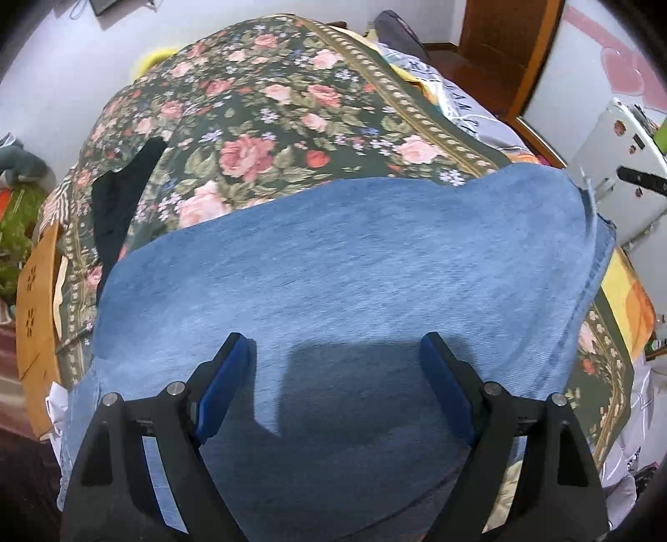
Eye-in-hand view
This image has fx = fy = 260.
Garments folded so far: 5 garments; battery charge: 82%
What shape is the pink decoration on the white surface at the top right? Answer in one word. Heart
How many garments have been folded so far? 5 garments
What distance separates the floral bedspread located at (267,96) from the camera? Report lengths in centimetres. Approximately 27.5 centimeters.
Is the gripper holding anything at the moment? No, its two jaws are open above the blue fabric with nothing held between them.
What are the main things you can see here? Floral bedspread, blue denim fabric, black cloth, wooden door, gripper jaws
